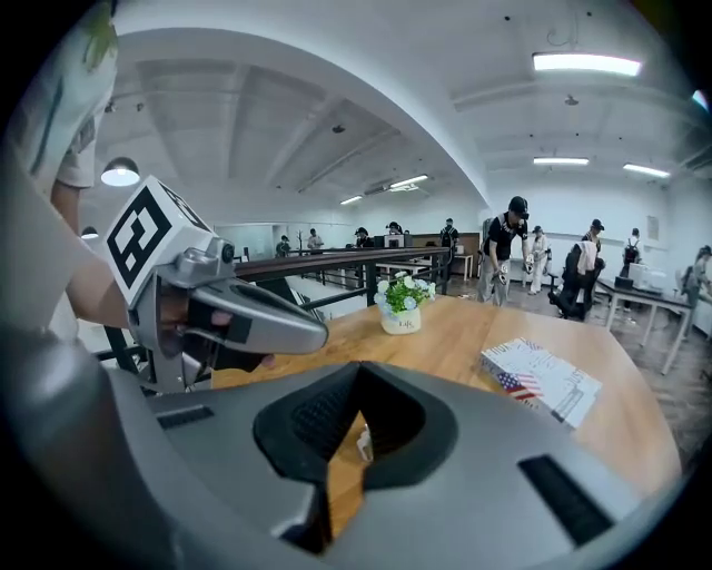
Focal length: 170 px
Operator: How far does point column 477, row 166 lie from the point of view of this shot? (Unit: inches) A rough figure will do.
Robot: 108 in
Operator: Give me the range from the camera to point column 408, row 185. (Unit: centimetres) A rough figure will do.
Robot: 474 cm
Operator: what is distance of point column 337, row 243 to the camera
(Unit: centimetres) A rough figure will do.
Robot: 586 cm
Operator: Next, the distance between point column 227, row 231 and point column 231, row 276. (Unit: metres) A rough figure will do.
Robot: 6.23 m
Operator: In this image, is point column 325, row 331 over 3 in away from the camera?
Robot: yes
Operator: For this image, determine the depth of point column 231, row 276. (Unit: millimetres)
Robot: 141 mm
